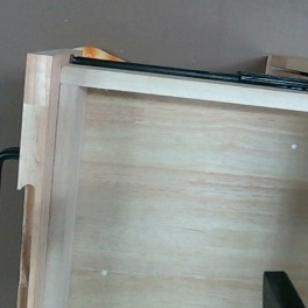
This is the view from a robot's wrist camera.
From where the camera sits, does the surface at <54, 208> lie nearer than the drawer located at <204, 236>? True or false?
true
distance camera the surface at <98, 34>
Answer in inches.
~23.0 inches
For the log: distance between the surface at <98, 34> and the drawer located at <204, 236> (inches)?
~12.0 inches
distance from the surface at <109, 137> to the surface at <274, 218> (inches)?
~6.7 inches
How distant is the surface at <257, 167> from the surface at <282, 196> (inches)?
~1.5 inches
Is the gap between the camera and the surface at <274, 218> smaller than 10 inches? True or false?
false
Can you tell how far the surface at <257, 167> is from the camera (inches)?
~16.2 inches
